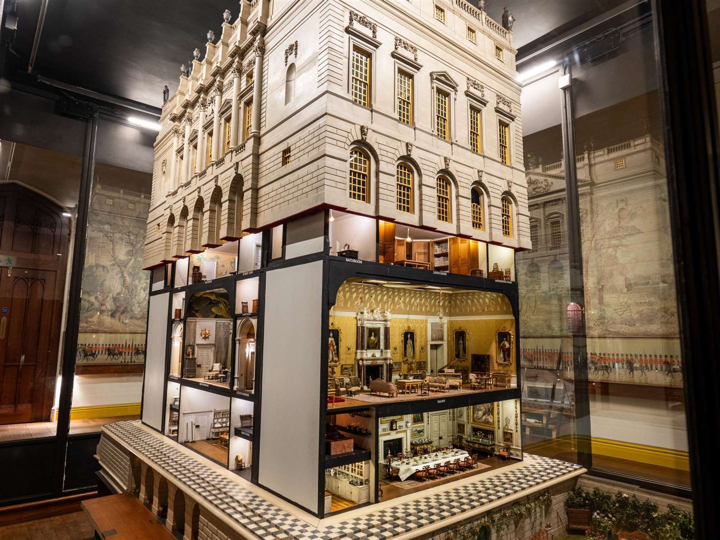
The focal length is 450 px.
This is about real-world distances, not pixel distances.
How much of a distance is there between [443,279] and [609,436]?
7.09 metres

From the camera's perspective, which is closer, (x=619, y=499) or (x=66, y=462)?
(x=619, y=499)

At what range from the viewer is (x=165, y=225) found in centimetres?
1500

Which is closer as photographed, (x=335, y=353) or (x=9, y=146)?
(x=9, y=146)

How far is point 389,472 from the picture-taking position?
32.6 ft

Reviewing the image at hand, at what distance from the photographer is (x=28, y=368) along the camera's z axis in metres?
10.7

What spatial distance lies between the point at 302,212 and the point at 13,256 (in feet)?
15.6

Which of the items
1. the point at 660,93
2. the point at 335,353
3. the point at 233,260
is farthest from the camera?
the point at 233,260

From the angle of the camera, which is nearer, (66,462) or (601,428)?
(601,428)

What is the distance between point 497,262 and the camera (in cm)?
1169

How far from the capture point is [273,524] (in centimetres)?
742

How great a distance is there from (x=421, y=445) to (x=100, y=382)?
1164 cm

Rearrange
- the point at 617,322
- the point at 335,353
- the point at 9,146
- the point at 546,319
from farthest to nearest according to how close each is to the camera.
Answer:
the point at 335,353 > the point at 546,319 > the point at 9,146 > the point at 617,322

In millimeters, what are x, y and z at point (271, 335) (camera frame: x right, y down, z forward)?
(-1817, 1346, 9347)

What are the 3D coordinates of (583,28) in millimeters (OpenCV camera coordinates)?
(1510, -1631, 3026)

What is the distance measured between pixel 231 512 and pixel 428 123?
8666 millimetres

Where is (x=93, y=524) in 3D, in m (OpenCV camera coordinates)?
(-5.76, 5.51, 9.86)

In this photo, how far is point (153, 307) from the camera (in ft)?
51.4

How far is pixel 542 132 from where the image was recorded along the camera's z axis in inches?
223

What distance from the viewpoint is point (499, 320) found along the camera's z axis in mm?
12083

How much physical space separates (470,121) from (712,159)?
10.1 m

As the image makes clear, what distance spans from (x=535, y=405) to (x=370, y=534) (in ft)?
11.1

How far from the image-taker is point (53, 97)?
39.7 feet
